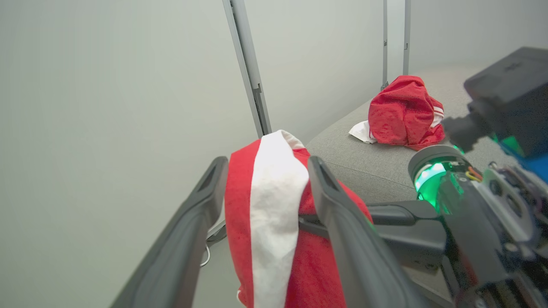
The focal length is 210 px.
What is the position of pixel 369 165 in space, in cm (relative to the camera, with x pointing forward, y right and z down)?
(45.3, 20.6, 3.7)

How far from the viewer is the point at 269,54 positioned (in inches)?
29.98

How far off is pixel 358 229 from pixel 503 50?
149.4 cm

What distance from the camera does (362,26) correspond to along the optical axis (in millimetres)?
1129

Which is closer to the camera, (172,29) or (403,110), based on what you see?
(403,110)

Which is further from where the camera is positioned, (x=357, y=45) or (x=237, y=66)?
(x=357, y=45)

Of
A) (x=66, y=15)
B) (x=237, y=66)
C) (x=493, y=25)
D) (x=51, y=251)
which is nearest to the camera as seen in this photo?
(x=66, y=15)

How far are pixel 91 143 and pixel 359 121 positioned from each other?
2.275ft

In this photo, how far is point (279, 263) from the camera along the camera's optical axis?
0.385 feet

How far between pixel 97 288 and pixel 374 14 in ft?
5.559

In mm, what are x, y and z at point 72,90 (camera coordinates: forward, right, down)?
(436, -439, -125)

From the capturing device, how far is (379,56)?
4.365ft

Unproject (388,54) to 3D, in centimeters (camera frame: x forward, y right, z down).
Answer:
(140.8, 77.6, -64.2)

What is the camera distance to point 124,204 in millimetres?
547

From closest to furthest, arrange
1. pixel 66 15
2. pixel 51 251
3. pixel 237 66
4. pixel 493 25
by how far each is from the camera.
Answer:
pixel 66 15
pixel 51 251
pixel 237 66
pixel 493 25

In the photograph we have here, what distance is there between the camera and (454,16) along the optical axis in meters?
1.070

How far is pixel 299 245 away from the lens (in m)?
0.128

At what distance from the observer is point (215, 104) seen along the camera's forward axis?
666mm

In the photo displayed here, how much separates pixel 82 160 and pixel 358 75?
1272 mm

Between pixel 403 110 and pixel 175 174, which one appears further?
pixel 175 174

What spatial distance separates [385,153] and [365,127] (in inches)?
3.87

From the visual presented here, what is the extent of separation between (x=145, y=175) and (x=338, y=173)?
1.677 feet

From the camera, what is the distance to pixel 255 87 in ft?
2.498
